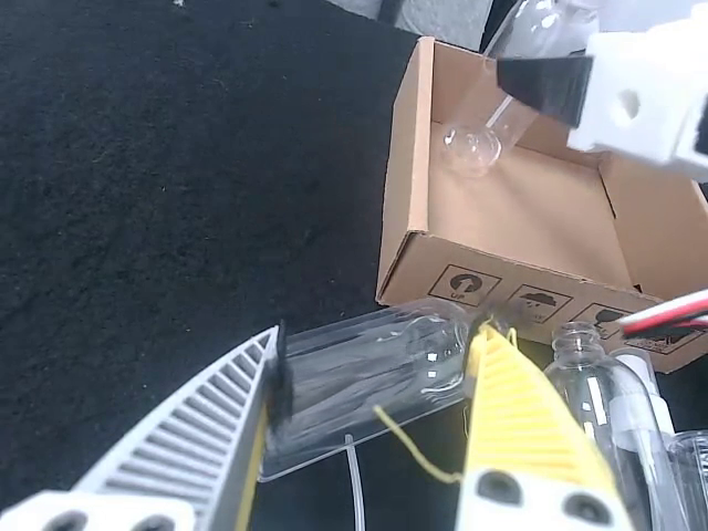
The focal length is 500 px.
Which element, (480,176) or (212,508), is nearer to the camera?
(212,508)

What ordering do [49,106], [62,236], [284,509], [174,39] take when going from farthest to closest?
[174,39] > [49,106] > [62,236] > [284,509]

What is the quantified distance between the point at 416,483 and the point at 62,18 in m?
0.327

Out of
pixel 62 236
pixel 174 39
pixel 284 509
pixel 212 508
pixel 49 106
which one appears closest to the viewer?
pixel 212 508

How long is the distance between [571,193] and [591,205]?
0.047ft

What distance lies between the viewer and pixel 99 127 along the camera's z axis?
26.2cm

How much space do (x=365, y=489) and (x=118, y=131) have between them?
0.695ft

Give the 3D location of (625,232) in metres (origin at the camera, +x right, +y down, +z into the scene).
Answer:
(0.169, -0.015, 0.300)

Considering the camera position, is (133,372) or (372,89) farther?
(372,89)

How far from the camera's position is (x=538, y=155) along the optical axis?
0.332 metres

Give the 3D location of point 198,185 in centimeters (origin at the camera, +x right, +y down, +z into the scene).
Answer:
(-7.2, -3.7, 25.5)

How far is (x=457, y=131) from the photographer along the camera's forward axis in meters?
0.302

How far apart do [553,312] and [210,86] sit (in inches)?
8.98

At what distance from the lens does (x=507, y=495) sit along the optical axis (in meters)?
0.075

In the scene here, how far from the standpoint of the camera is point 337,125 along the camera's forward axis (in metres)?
0.308

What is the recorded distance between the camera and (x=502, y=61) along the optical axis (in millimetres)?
233

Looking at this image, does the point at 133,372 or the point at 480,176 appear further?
the point at 480,176

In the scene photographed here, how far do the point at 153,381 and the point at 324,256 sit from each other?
9.6 centimetres

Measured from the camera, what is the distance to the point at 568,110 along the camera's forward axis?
0.579 ft

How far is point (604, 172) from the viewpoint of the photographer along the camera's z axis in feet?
1.093

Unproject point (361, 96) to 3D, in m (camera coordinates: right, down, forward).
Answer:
(0.013, -0.106, 0.331)

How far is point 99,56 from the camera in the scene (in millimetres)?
295

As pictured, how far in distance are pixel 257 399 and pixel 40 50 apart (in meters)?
0.283
